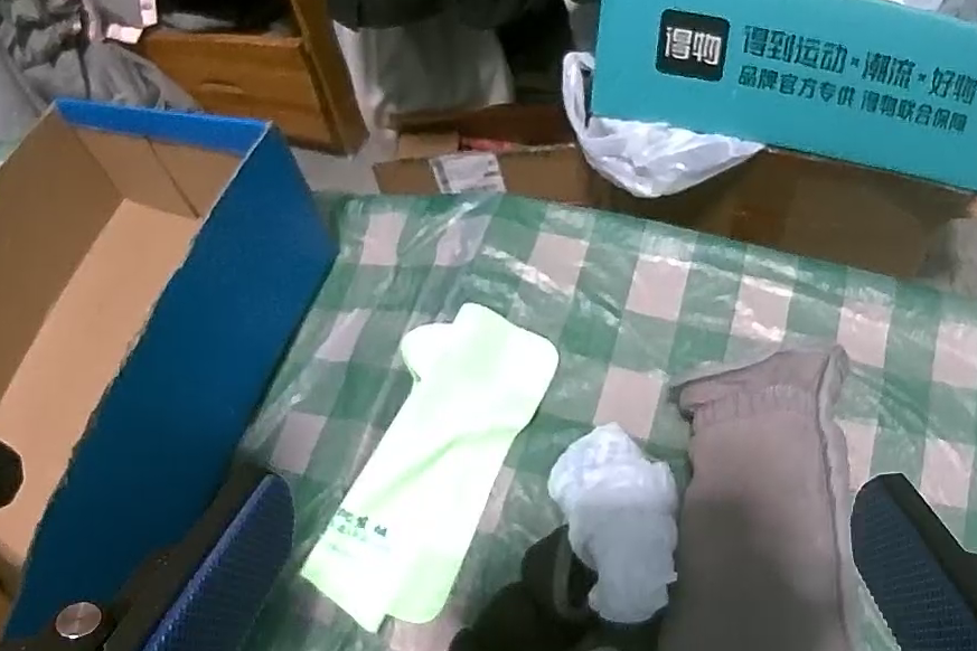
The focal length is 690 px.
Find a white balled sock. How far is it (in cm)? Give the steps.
Pixel: (620, 526)
Endpoints: (568, 542), (679, 504)
Apparent span = √((679 - 568)² + (542 - 504)²) = 117 px
Physical span ≈ 4.8 cm
Distance = focal length × physical span / apparent span = 690 × 4.8 / 117 = 28.3 cm
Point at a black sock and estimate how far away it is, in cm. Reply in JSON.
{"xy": [519, 626], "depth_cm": 26.3}
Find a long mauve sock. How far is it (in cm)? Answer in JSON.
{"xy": [766, 571], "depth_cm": 25.4}
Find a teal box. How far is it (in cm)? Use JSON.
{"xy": [810, 78], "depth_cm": 47.2}
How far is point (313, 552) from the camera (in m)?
0.290
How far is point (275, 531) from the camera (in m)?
0.095
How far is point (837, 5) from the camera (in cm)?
43.5
